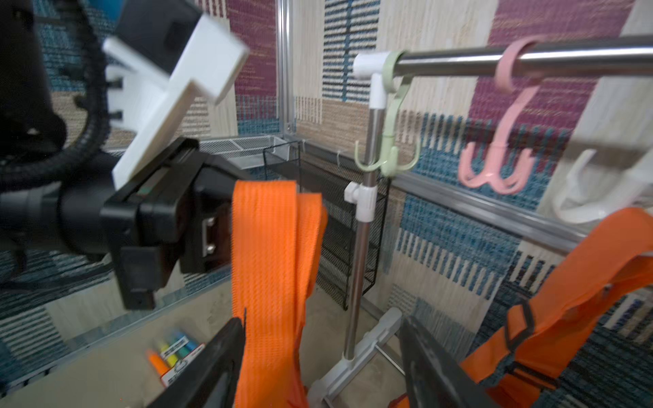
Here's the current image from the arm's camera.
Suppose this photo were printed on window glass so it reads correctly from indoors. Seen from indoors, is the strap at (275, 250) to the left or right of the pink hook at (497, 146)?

Left.

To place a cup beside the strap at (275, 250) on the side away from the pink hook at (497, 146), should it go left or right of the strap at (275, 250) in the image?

Left.

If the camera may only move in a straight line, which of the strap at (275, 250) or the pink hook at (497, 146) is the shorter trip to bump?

The strap.

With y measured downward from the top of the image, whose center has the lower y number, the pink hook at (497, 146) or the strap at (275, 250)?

The pink hook.

